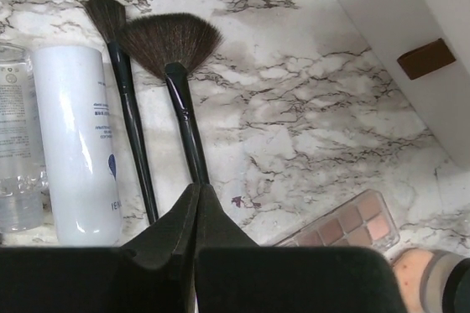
Which piece, right or left, would the black-handled fan brush located at <171, 44> land in if the picture were sliced top to bottom at a point between the palette located at <359, 223> and the black-handled fan brush located at <171, 44>?
Left.
If the palette located at <359, 223> were moved halfway toward the black-handled fan brush located at <171, 44>, would it then be right of the black-handled fan brush located at <171, 44> in the camera's view?
Yes.
